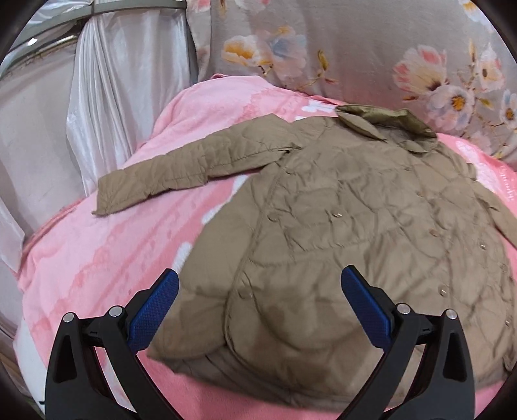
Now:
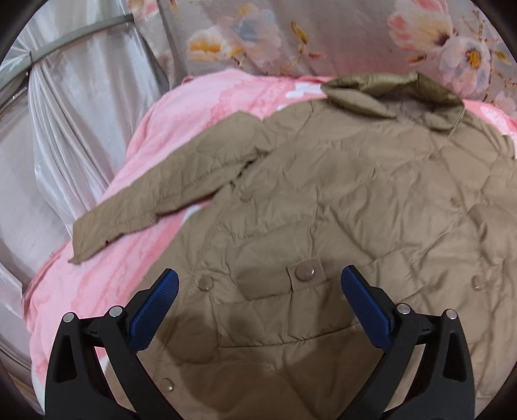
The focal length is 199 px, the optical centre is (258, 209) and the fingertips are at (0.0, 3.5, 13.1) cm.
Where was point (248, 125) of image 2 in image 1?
[282, 126]
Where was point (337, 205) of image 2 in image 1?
[350, 182]
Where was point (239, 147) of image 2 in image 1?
[279, 140]
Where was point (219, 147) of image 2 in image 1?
[263, 136]
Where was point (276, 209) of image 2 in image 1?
[316, 178]
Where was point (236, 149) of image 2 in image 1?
[277, 140]
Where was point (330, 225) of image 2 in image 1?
[347, 191]
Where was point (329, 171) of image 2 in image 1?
[343, 165]
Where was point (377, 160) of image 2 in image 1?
[370, 163]
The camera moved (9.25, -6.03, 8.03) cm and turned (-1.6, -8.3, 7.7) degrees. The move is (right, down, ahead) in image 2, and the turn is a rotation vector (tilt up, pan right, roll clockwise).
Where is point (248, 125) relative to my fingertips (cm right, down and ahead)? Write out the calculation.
In image 1: (282, 126)
Lens distortion: small
Corrected for the turn = (282, 126) rotated by (1.6, 8.3, -7.7) degrees = (300, 113)
Shift in x = 300 − 248 = 52 px
Pixels from centre = 300 − 258 = 42 px
Depth = (focal length × move right − pixels from centre × move ahead) / shift = (199 × 9.25 − 42 × 8.03) / 52 = (1840.75 − 337.26) / 52 = 1503.49 / 52 = 28.9 cm
Right of the camera ≈ -1.4 cm
Down from the camera ≈ -12.9 cm
Offset = (right, down, depth) − fingertips = (-1.4, -12.9, 28.9) − (0.0, 3.5, 13.1) = (-1.4, -16.4, 15.8) cm
Would closing now pinch that exact spot? no
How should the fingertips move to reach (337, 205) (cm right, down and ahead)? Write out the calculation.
In image 1: (350, 182)
Lens distortion: too large to triangulate
Estimated depth ≈ 15.3 cm
Right of the camera ≈ 6.4 cm
Down from the camera ≈ -0.3 cm
Offset = (right, down, depth) − fingertips = (6.4, -0.3, 15.3) − (0.0, 3.5, 13.1) = (6.4, -3.8, 2.2) cm
Would closing now pinch that exact spot? no
